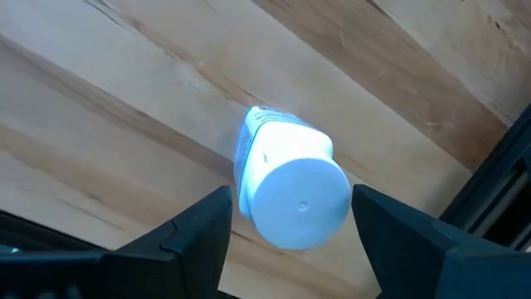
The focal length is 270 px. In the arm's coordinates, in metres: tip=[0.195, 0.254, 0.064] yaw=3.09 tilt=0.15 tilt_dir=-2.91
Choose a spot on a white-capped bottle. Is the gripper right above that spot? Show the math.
White-capped bottle: at (286, 187)
Where the gripper would land: (297, 195)
Gap right in the picture ≈ -0.008 m
Gap up in the picture ≈ 0.012 m
Picture right, in the arm's axes = (cos(yaw), sin(yaw)) = (cos(3.09), sin(3.09)) = (-0.999, 0.052)
Picture up, in the arm's axes = (-sin(yaw), cos(yaw)) = (-0.052, -0.999)
Move = gap right × picture right + gap up × picture up = -0.008 × (-0.999, 0.052) + 0.012 × (-0.052, -0.999) = (0.007, -0.012) m
New position = tip + move = (0.195, 0.254) + (0.007, -0.012) = (0.202, 0.242) m
Length of the move = √(0.007² + (-0.012)²) = 0.014 m
Lined up (within 0.02 m)? 0.014 < 0.02, so yes
